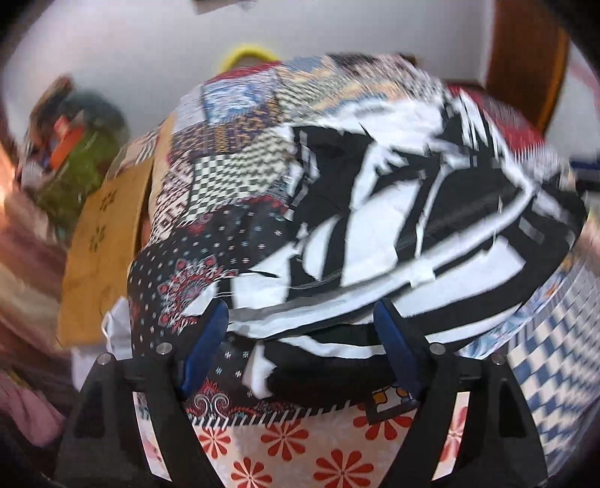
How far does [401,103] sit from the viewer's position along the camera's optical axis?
0.952 ft

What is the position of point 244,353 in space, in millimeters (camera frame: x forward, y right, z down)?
(187, -51, 100)

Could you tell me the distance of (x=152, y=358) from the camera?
0.062m

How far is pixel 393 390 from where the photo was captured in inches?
4.47

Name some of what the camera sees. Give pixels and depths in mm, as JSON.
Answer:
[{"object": "black-and-white patterned garment", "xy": [393, 233], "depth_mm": 155}, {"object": "patchwork bedspread", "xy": [232, 158], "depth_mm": 427}, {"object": "brown cardboard sheet", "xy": [108, 240], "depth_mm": 398}]

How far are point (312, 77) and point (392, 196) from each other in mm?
541

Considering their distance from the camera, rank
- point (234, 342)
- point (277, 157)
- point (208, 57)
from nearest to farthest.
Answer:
point (234, 342)
point (277, 157)
point (208, 57)

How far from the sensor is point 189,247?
0.257 meters

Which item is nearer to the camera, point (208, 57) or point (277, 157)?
point (277, 157)

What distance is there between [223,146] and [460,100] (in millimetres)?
455

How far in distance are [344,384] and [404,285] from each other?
0.075 m

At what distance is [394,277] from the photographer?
0.467ft

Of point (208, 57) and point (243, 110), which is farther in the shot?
point (208, 57)

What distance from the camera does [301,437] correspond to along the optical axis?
11.7 centimetres

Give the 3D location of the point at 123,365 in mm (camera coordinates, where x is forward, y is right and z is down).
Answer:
(57, -66, 45)

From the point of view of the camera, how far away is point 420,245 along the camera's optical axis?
5.79 inches

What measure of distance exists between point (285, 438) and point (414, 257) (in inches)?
6.28

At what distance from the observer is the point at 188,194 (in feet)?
1.214
